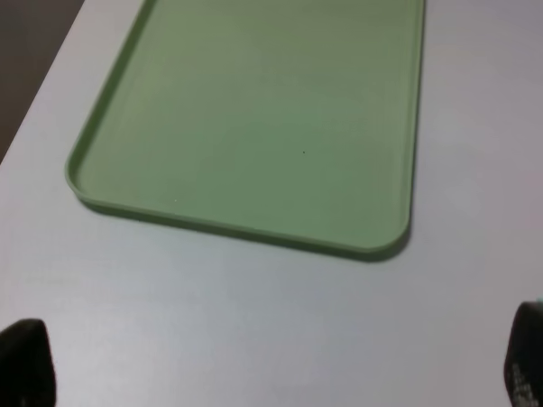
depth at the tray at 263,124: 17.4 inches
